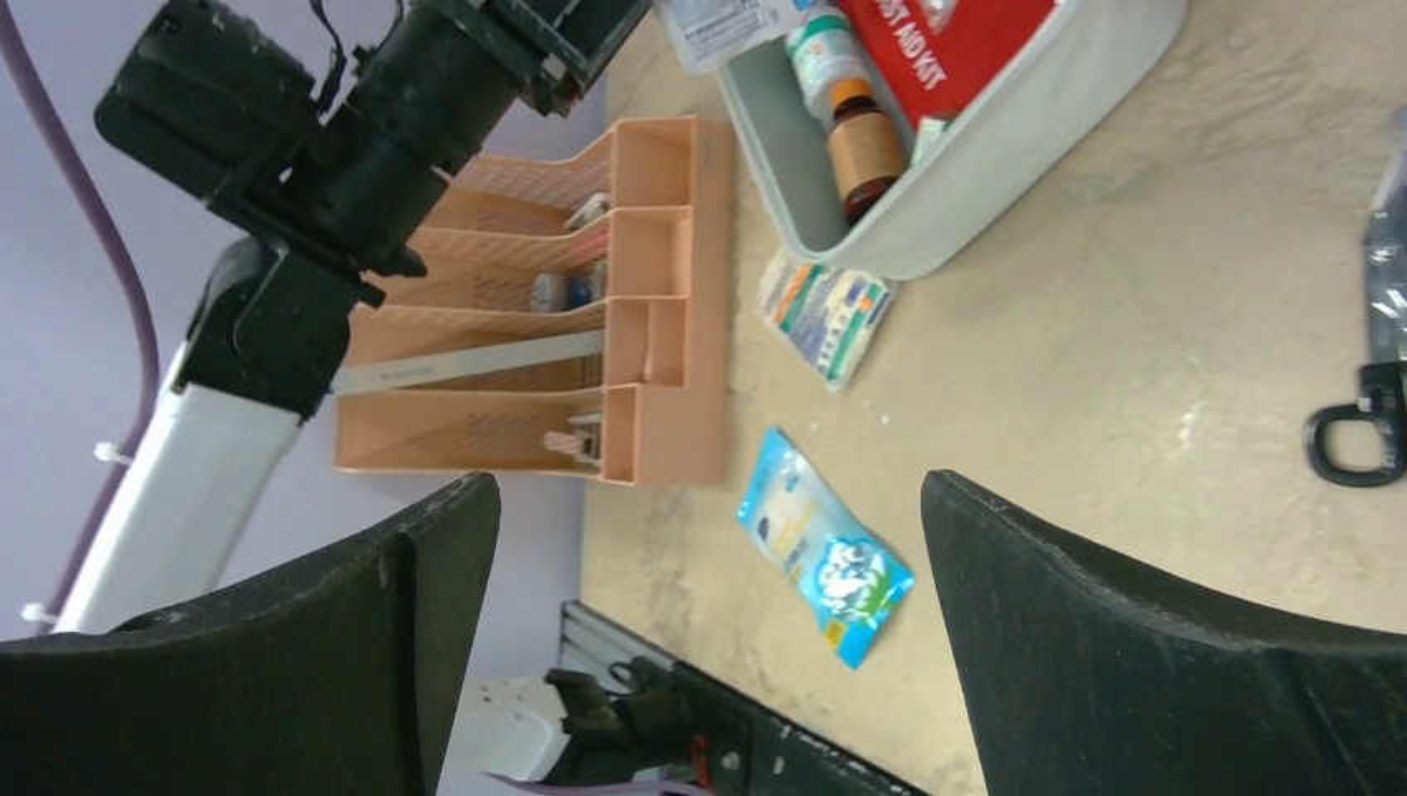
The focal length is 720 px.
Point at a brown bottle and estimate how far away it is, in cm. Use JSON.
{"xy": [866, 158], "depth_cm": 44.6}
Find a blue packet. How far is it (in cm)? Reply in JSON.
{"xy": [837, 563], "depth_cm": 49.7}
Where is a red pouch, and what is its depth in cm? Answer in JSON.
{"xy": [939, 65], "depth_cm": 43.0}
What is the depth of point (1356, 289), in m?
0.285
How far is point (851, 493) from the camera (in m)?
0.510
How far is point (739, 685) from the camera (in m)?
0.610
